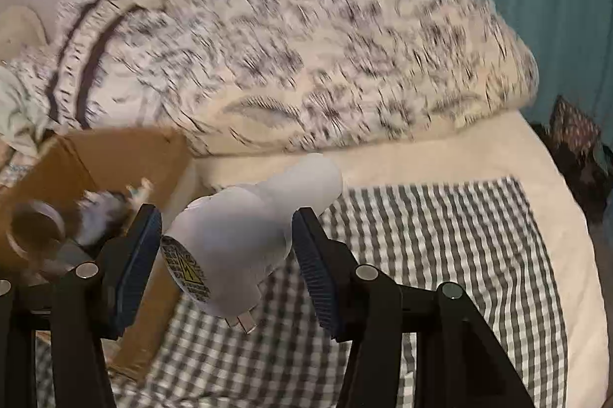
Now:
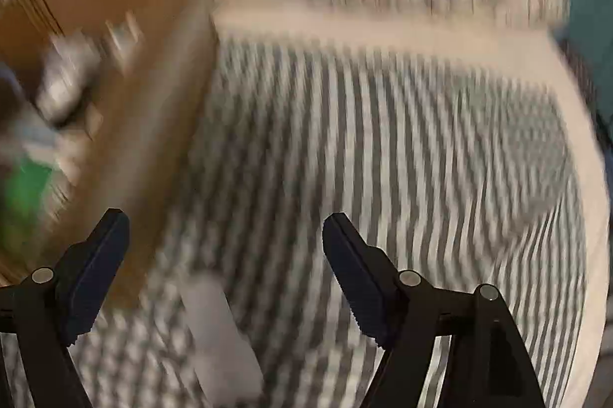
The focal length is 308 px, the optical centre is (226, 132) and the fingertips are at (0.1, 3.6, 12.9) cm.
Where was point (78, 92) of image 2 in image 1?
[104, 225]
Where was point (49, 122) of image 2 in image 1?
[83, 247]
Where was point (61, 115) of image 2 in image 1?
[91, 240]
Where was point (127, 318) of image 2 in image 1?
[136, 390]
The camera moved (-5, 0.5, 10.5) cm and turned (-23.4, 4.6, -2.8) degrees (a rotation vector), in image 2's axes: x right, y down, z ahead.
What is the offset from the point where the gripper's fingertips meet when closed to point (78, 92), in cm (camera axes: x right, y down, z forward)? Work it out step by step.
In image 1: (104, 225)
Lens distortion: too large to triangulate
Depth: about 25.8 cm
Right of the camera: about -13.6 cm
Down from the camera: about -3.8 cm
Offset = (right, down, depth) - fingertips = (-13.6, -3.8, 25.8) - (0.1, 3.6, 12.9) = (-13.7, -7.4, 12.9) cm
Would the fingertips close on that exact spot? no
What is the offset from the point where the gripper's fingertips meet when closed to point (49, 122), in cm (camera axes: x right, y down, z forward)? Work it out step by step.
In image 1: (83, 247)
Lens distortion: too large to triangulate
Depth: about 24.9 cm
Right of the camera: about -16.3 cm
Down from the camera: about -1.0 cm
Offset = (right, down, depth) - fingertips = (-16.3, -1.0, 24.9) - (0.1, 3.6, 12.9) = (-16.4, -4.6, 12.0) cm
Would the fingertips close on that exact spot? no
